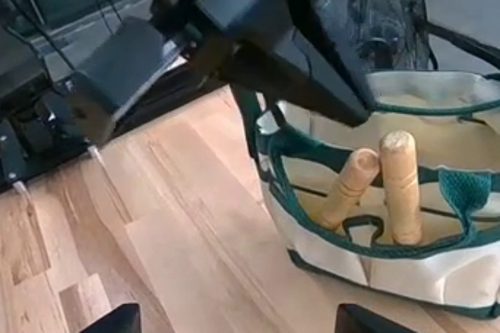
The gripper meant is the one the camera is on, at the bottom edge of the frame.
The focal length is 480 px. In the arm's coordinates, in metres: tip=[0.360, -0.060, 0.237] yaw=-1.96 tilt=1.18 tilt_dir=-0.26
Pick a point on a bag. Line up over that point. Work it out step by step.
Bag: at (487, 124)
Going straight down, the gripper lands: below the picture
Error right in the picture ~ 0.152 m
Error up in the picture ~ 0.216 m
Picture right, in the arm's axes = (cos(yaw), sin(yaw)) = (cos(-1.96), sin(-1.96)) = (-0.379, -0.925)
Picture up, in the arm's axes = (-sin(yaw), cos(yaw)) = (0.925, -0.379)
Move = error right * picture right + error up * picture up = 0.152 * (-0.379, -0.925) + 0.216 * (0.925, -0.379) = (0.142, -0.222) m
New position = tip + move = (0.360, -0.060) + (0.142, -0.222) = (0.502, -0.282) m
Length of the move = sqrt(0.142**2 + (-0.222)**2) = 0.264 m
Lined up before the move (within 0.02 m)? 0.264 >= 0.02, so no
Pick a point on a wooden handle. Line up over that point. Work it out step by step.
Wooden handle: at (399, 149)
Going straight down, the gripper lands: below the picture
Error right in the picture ~ 0.072 m
Error up in the picture ~ 0.136 m
Picture right, in the arm's axes = (cos(yaw), sin(yaw)) = (cos(-1.96), sin(-1.96)) = (-0.379, -0.925)
Picture up, in the arm's axes = (-sin(yaw), cos(yaw)) = (0.925, -0.379)
Move = error right * picture right + error up * picture up = 0.072 * (-0.379, -0.925) + 0.136 * (0.925, -0.379) = (0.099, -0.118) m
New position = tip + move = (0.360, -0.060) + (0.099, -0.118) = (0.459, -0.178) m
Length of the move = sqrt(0.099**2 + (-0.118)**2) = 0.154 m
Lined up before the move (within 0.02 m)? 0.154 >= 0.02, so no
